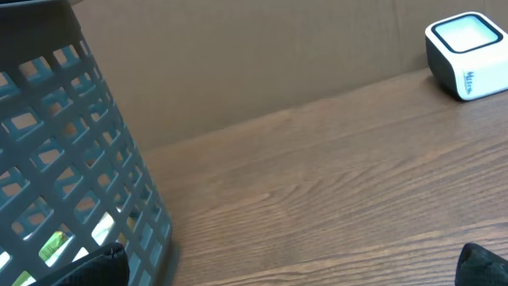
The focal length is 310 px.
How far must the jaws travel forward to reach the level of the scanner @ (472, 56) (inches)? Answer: Approx. 14.4in.
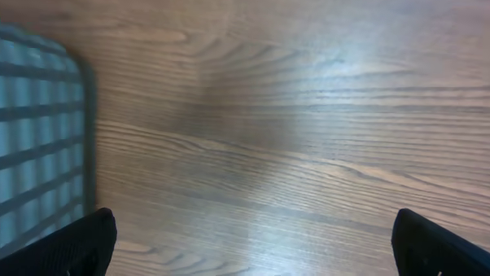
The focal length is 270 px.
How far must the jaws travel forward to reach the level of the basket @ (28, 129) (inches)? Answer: Approx. 5.0in.
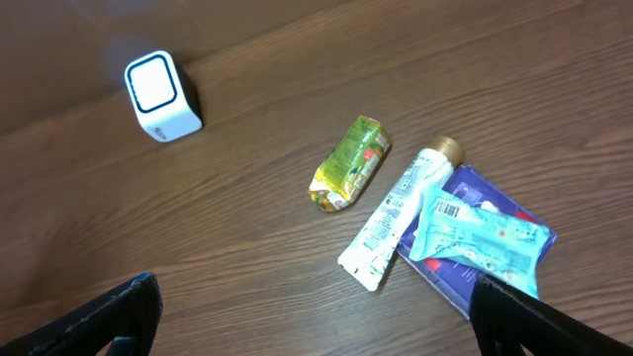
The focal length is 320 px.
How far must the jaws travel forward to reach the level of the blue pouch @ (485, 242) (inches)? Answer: Approx. 7.6in.
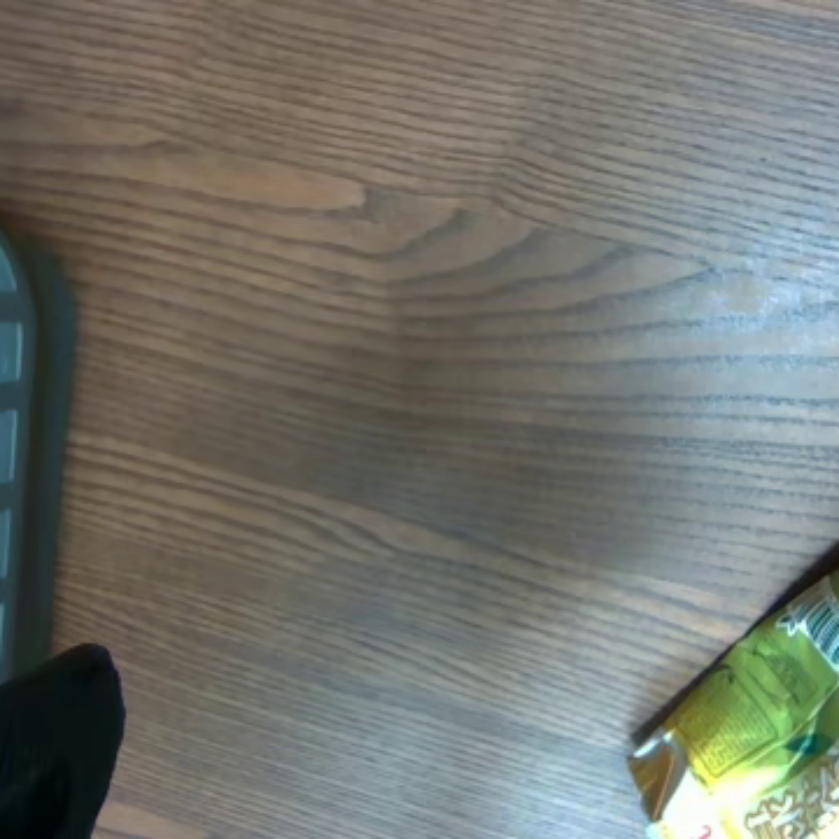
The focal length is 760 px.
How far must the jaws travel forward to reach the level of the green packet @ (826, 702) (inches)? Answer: Approx. 4.5in.
